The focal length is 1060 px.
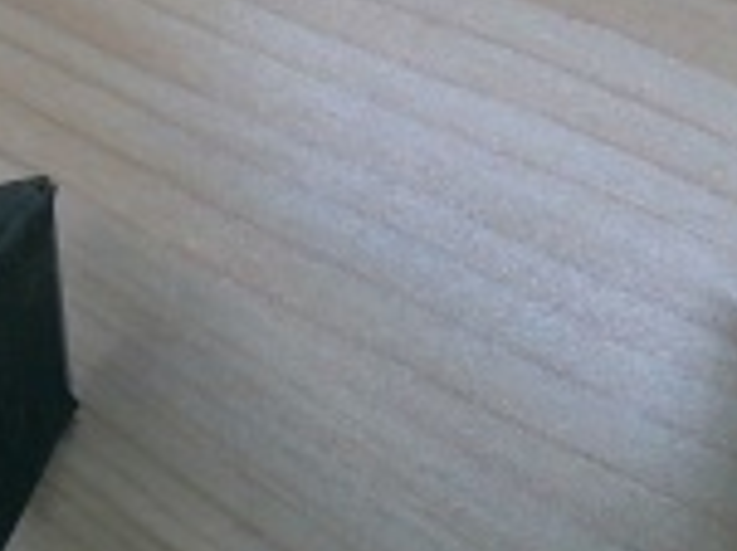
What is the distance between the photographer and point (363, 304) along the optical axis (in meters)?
0.115

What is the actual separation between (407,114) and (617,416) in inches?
1.65

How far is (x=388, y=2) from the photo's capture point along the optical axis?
13.2cm

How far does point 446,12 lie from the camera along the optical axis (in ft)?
0.431

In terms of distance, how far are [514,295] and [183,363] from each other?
36 millimetres

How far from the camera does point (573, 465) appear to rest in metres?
0.109

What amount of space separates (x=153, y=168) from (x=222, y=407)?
0.030 meters

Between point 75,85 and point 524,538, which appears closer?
point 524,538

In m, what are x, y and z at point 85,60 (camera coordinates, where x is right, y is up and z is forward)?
(-0.035, 0.026, 0.127)

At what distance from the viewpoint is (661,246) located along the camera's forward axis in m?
0.119

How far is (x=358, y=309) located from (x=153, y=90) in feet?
0.123

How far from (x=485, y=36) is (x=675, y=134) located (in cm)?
2.6

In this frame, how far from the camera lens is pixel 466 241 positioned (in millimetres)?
119

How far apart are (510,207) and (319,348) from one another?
2.7cm

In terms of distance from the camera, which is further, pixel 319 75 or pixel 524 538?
pixel 319 75

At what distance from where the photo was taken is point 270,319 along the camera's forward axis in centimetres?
11.4

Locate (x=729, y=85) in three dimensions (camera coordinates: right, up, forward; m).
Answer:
(0.044, 0.023, 0.128)

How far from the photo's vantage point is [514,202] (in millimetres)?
121

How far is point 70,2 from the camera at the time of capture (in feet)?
0.430

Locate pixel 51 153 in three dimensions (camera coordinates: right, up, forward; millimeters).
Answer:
(-37, 14, 122)
